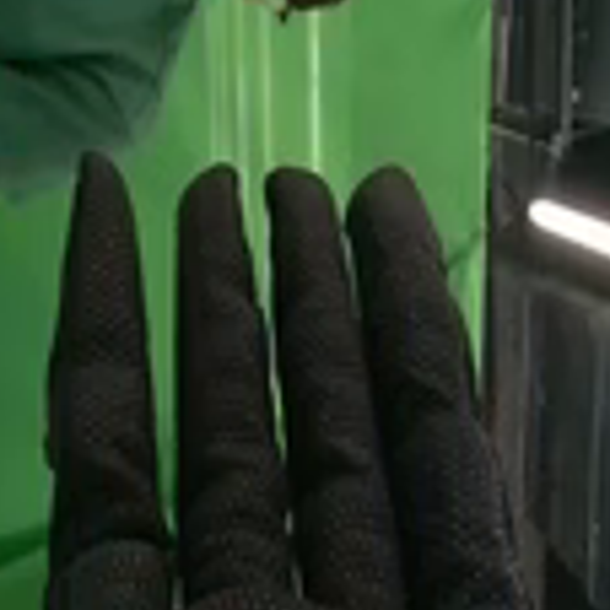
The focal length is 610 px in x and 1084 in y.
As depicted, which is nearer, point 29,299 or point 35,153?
point 35,153

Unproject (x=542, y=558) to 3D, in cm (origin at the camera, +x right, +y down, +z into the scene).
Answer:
(90.7, 54.6, 234.1)

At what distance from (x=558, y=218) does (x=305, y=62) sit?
111.1cm

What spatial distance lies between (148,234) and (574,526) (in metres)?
1.590

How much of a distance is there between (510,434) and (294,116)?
1.454 meters

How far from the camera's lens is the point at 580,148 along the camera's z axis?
6.633 feet

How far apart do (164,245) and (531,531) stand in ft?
5.634

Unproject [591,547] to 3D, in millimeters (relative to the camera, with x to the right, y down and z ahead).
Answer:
(948, 454, 2033)

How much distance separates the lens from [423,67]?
125.7 centimetres

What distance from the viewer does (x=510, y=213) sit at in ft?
7.409

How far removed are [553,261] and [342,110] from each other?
1145 millimetres

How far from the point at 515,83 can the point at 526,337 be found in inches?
20.63

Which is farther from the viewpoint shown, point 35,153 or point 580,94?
point 580,94

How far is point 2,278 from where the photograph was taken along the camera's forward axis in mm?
1155

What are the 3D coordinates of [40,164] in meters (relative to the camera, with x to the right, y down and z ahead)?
(-0.328, -0.098, 0.748)

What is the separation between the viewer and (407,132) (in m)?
1.275

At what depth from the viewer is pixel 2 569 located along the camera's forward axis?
49.73 inches

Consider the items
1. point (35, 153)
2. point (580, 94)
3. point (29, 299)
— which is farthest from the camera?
point (580, 94)

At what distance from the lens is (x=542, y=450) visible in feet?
7.246

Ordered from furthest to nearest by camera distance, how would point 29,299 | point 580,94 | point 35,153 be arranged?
point 580,94 → point 29,299 → point 35,153

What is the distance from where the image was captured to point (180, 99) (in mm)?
1193

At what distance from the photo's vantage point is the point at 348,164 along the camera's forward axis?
4.174 feet
